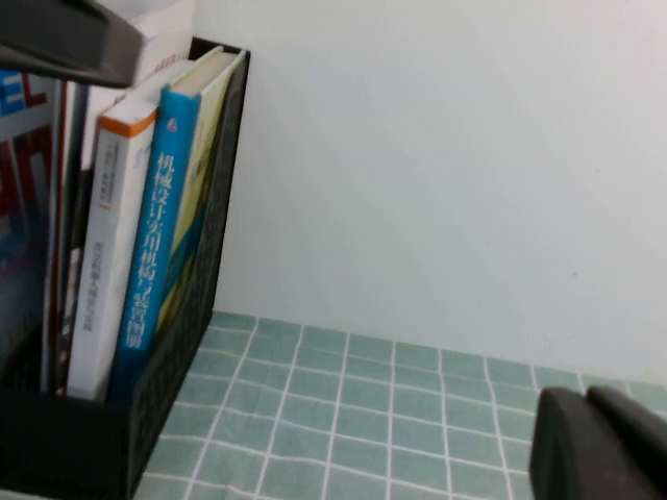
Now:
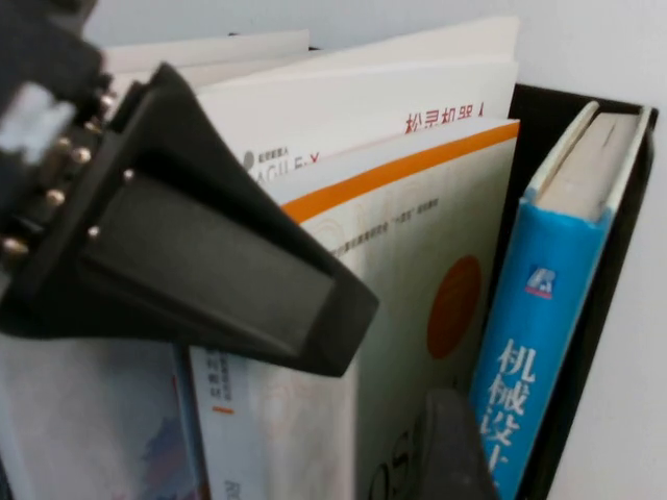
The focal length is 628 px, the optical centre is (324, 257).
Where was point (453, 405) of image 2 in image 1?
on the gripper
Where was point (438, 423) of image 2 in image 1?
on the gripper
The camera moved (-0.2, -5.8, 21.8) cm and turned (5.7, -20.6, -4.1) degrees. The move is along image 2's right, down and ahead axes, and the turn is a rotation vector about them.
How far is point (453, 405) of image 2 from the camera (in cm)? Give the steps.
Same point in image 1: it moves with the camera, so can't triangulate
Estimated depth: about 10.3 cm
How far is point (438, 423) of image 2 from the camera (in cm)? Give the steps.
Same point in image 1: it moves with the camera, so can't triangulate
Estimated depth: about 9.7 cm
